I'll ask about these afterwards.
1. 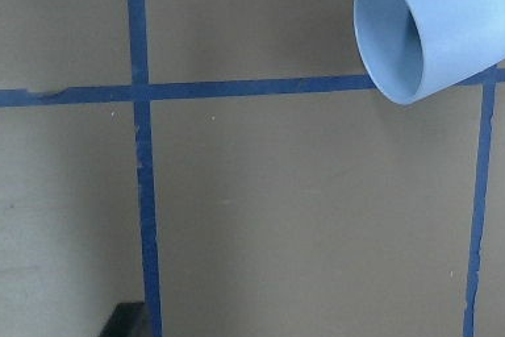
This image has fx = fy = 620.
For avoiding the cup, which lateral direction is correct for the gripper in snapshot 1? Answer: left
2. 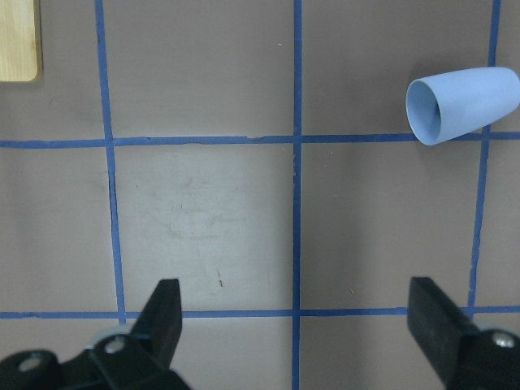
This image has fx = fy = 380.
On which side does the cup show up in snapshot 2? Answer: right
